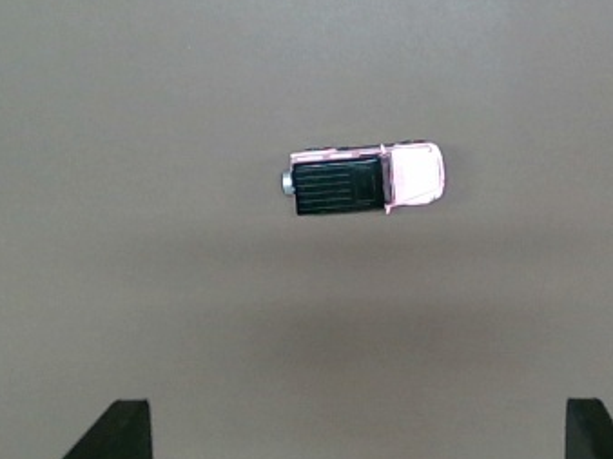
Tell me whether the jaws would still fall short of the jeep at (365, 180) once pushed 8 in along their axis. Yep
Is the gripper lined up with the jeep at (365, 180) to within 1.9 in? Yep
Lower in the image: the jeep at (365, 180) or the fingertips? The fingertips
